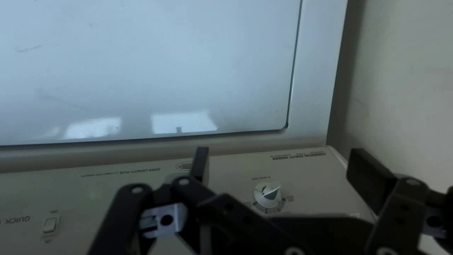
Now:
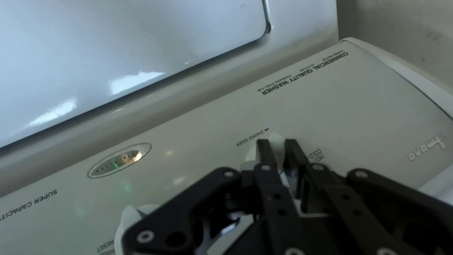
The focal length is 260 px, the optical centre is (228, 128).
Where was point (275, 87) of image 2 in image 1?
[280, 158]
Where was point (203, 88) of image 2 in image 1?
[241, 145]
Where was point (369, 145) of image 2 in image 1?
[319, 203]
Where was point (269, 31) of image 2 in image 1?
[286, 127]
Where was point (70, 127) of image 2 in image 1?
[170, 140]
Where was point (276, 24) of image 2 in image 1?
[291, 125]
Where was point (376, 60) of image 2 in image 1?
[339, 163]
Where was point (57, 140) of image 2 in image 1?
[161, 145]
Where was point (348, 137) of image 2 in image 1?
[309, 195]
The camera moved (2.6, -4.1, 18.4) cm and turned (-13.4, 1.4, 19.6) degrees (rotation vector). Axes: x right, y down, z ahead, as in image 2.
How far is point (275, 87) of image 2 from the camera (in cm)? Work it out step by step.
In image 1: (280, 158)
Lens distortion: small
With the camera's turn undone = (280, 158) rotated by (13.4, -1.4, -19.6) degrees = (271, 80)
Shift in y = 80 - 87 = -7 px, too small to triangulate
Depth by eye ~ 23.1 cm
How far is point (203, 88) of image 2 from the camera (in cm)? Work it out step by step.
In image 1: (241, 145)
Lens distortion: small
With the camera's turn undone = (241, 145) rotated by (13.4, -1.4, -19.6) degrees = (229, 81)
Shift in x = 229 - 203 = 26 px
Pixels from centre = 229 - 228 = 1 px
Depth = (focal length * move right - pixels from centre * move ahead) / shift = (260 * 2.6 - 1 * 18.4) / 26 = (676 - 18.4) / 26 = 657.6 / 26 = 25.3 cm
